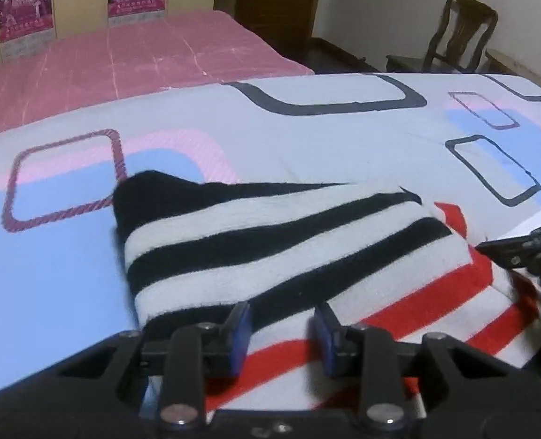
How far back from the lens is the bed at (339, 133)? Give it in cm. Somewhere near 32.6 centimeters.
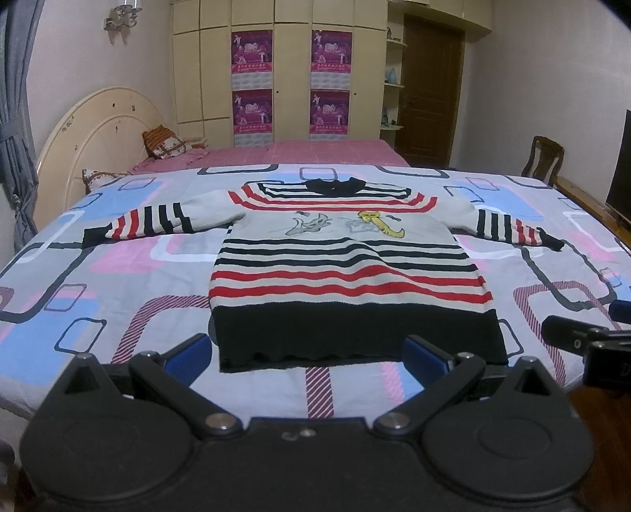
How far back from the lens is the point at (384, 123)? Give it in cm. Somewhere near 296.2 centimeters.
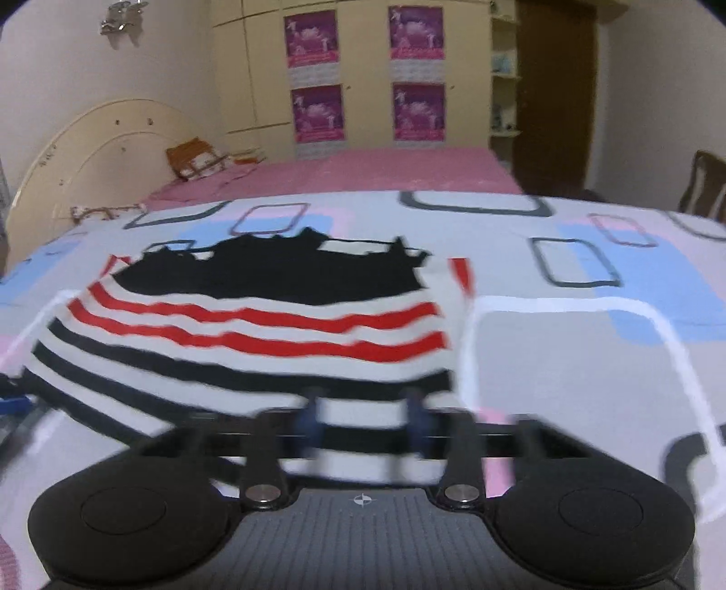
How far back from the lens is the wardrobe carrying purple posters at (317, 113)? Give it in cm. Somewhere near 220.3 centimeters.
